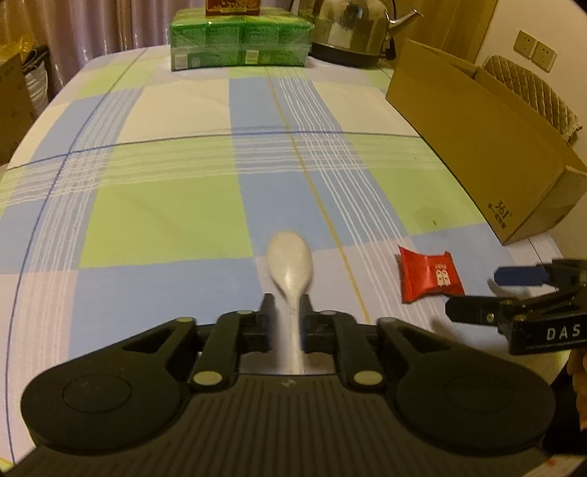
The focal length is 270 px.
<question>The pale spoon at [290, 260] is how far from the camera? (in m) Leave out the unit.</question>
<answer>0.188</answer>
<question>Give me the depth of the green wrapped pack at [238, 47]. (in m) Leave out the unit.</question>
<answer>0.403</answer>
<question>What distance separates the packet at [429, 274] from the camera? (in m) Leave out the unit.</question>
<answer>0.194</answer>
